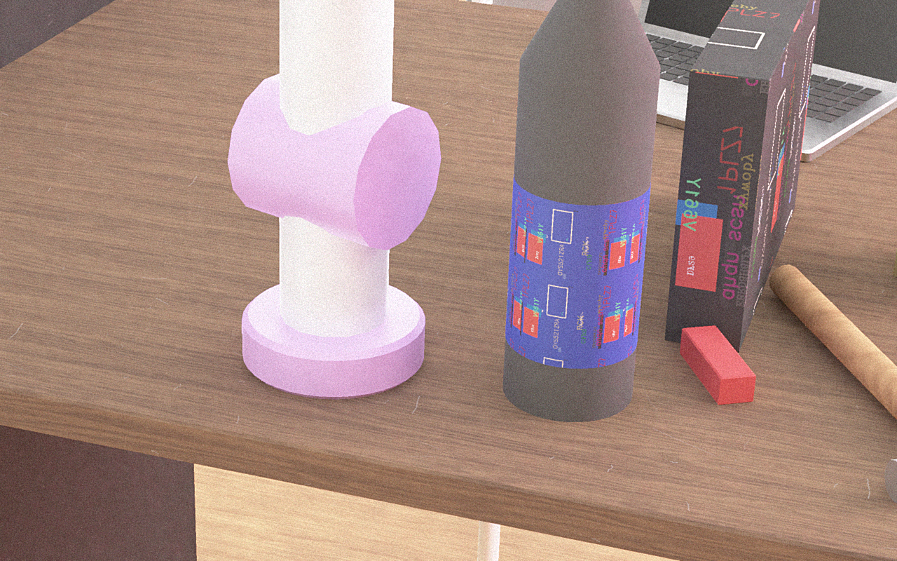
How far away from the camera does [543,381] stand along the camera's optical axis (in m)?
1.221

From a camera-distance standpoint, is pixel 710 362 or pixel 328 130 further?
pixel 710 362

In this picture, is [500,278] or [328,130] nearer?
[328,130]

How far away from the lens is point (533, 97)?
1.151 metres

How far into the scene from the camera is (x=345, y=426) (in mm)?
1214

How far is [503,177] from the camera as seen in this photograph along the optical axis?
160.6 centimetres

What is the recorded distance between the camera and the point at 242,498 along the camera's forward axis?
109.79 inches

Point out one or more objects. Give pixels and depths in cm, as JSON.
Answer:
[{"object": "block", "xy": [717, 365], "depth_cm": 126.2}]

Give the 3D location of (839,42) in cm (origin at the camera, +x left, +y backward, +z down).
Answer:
(-38.3, -183.0, -23.3)

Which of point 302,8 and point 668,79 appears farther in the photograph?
point 668,79

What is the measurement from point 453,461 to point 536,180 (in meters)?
0.184

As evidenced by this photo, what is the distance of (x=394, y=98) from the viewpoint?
1.775 meters

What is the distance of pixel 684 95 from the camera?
1776 millimetres

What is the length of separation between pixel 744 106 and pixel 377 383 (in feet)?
1.009

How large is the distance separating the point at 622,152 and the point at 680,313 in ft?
0.689

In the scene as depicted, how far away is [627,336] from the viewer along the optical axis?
1220 millimetres

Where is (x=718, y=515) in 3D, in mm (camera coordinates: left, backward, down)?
(-164, -1132, 142)

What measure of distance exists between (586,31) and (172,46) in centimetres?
84.7
